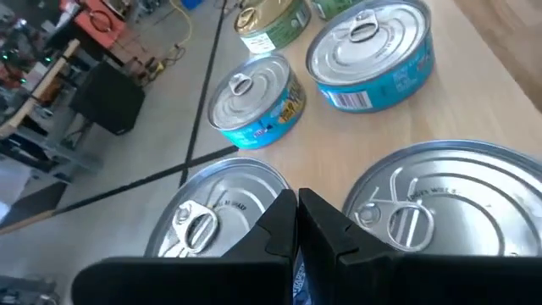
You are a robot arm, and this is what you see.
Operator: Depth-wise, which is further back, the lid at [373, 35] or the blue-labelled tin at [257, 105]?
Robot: blue-labelled tin
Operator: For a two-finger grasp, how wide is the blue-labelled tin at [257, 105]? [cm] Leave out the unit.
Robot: 7.7
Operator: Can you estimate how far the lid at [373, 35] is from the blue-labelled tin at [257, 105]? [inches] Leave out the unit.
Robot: 3.8
